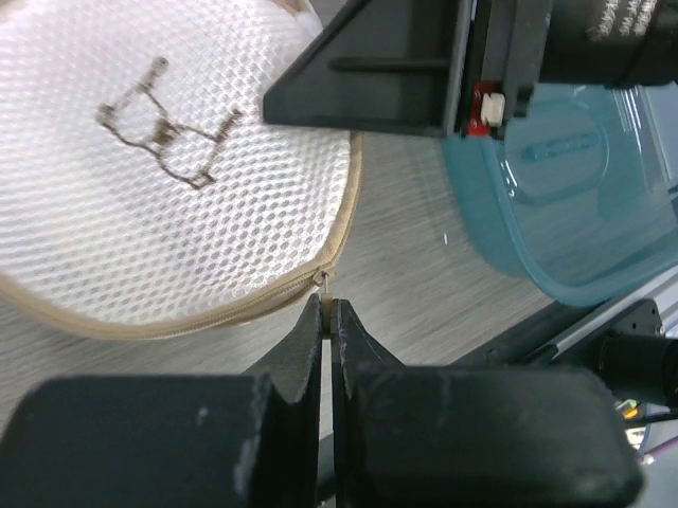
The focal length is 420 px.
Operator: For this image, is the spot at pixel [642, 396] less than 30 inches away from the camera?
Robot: Yep.
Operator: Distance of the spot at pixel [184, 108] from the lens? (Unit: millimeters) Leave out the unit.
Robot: 146
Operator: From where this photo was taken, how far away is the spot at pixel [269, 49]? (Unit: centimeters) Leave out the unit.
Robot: 15.5
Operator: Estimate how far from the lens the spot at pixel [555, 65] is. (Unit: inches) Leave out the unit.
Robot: 5.7
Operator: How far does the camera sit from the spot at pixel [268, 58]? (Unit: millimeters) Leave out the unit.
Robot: 155
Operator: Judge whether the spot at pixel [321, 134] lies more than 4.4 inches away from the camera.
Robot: Yep.
